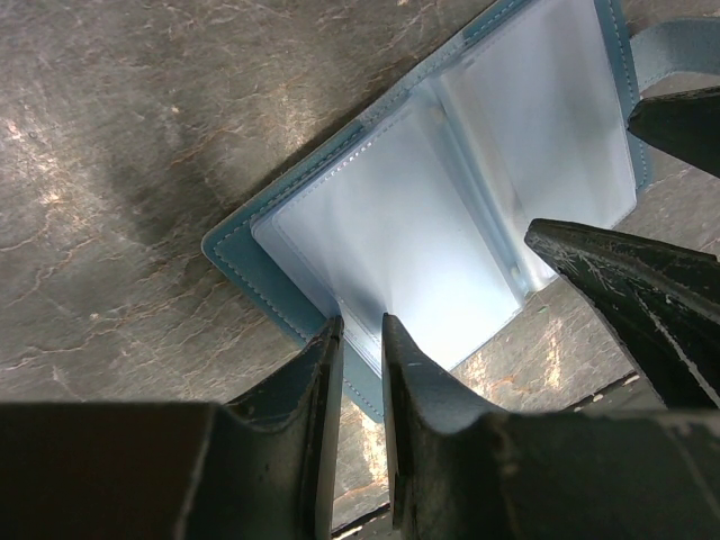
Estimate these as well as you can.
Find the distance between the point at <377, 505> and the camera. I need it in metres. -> ~0.201 metres.
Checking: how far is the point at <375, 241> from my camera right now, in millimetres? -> ~141 millimetres.
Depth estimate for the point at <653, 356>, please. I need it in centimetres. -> ~13.1 centimetres.
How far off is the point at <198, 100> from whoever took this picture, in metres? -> ~0.113 metres.
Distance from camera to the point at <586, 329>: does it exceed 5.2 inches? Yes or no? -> Yes.
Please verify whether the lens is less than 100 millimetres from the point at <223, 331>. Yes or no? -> No.
